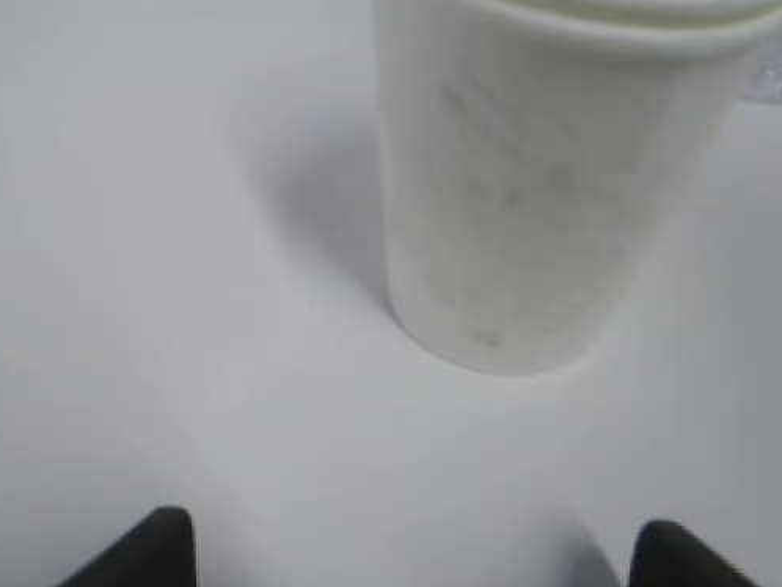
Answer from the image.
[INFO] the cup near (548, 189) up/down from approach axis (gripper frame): 5.4 cm up
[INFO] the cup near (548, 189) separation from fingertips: 5.9 cm
